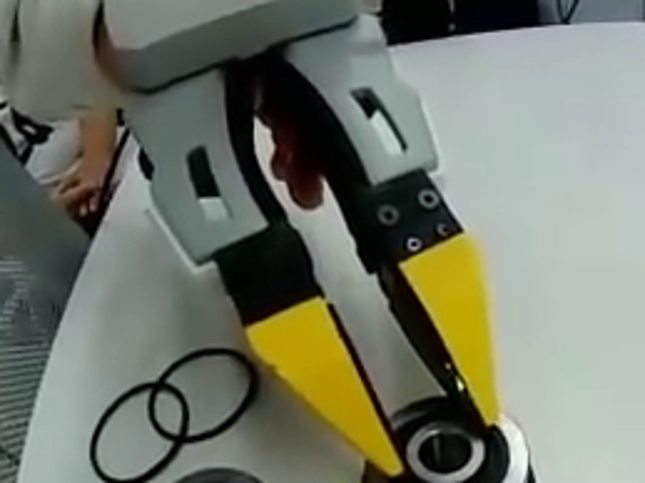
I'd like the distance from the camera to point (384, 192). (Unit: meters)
approximately 0.137 m

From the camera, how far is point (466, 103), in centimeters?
approximately 37.4 cm

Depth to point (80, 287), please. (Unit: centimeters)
approximately 27.2 cm

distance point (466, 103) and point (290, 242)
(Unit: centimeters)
approximately 28.8 cm

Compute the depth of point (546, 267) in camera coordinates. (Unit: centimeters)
approximately 19.9 cm

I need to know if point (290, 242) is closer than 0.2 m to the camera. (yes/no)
yes

